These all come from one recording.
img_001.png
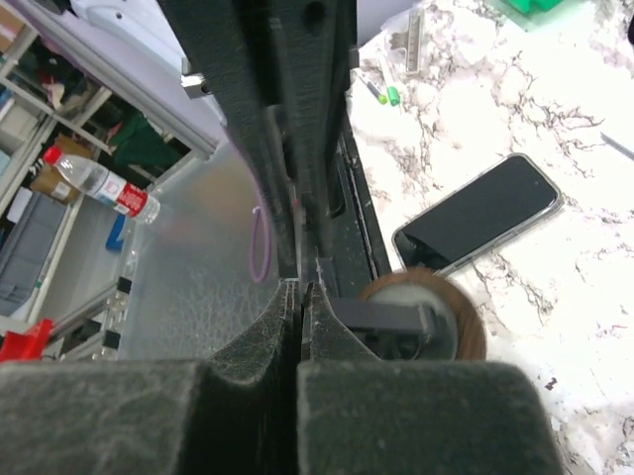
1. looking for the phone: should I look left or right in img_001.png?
right
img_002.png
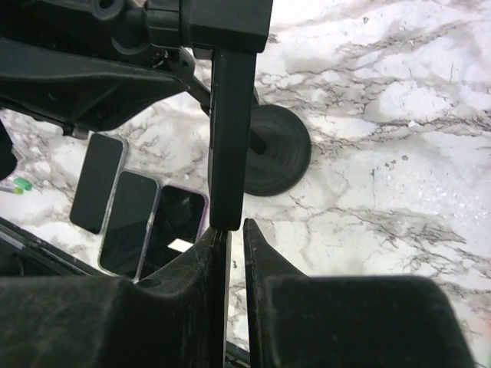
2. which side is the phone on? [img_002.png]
left
